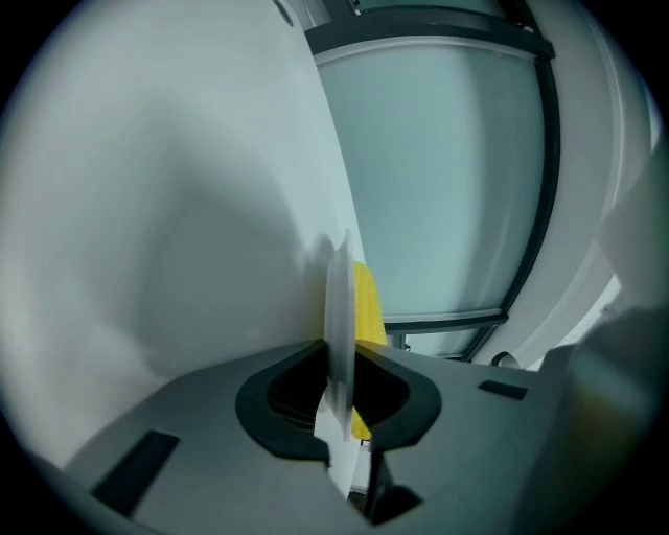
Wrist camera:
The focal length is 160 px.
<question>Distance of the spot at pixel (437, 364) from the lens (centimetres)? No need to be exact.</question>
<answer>around 6 cm</answer>
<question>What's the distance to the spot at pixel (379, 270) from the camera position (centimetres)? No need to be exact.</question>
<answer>around 87 cm</answer>
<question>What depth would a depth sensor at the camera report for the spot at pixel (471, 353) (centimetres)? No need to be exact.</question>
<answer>around 117 cm</answer>
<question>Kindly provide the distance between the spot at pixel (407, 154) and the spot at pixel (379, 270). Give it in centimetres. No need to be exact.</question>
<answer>around 58 cm</answer>
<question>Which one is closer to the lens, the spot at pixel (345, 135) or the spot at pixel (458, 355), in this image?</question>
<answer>the spot at pixel (345, 135)</answer>
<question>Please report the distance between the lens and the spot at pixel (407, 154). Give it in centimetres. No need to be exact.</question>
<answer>around 51 cm</answer>
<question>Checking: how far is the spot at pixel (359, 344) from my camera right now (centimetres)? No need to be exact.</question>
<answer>around 9 cm</answer>
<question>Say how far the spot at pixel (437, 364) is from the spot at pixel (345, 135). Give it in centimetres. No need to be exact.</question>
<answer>around 73 cm</answer>
